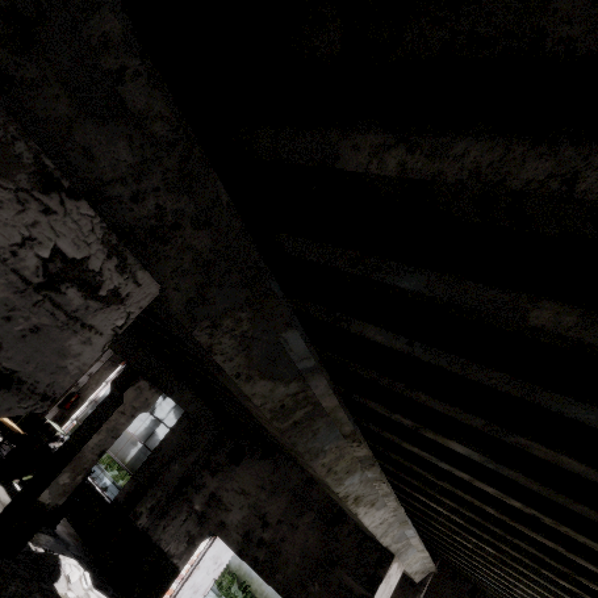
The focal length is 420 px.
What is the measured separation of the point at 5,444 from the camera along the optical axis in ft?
38.8

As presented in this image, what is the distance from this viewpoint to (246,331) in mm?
2015

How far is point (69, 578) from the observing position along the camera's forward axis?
817 cm

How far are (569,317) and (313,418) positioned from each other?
180cm

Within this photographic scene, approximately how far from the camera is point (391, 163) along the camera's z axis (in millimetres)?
1209

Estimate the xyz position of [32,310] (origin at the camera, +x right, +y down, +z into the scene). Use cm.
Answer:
(-76, 4, 121)

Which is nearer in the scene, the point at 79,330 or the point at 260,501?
the point at 79,330

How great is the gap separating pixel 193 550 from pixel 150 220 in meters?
10.2

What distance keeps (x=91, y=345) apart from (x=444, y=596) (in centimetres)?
866

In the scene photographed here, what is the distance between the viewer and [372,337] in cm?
213

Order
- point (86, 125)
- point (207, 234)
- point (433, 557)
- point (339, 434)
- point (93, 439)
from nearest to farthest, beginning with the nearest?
1. point (86, 125)
2. point (207, 234)
3. point (339, 434)
4. point (433, 557)
5. point (93, 439)

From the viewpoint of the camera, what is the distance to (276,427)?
2.57 metres

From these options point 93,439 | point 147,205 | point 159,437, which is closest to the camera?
point 147,205

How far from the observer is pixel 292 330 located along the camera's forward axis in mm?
2113

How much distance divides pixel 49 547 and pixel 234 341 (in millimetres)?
10140

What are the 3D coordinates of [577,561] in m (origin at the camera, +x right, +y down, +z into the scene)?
(1.99, 1.87, 2.90)

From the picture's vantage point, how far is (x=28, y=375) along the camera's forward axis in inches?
49.3

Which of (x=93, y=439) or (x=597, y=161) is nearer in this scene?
(x=597, y=161)

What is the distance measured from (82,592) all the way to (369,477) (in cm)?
799

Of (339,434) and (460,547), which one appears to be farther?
(460,547)

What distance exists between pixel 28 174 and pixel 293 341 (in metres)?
1.37

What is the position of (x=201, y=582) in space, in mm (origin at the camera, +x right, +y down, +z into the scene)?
(-2314, 6803, 9804)

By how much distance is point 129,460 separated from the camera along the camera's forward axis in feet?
78.6
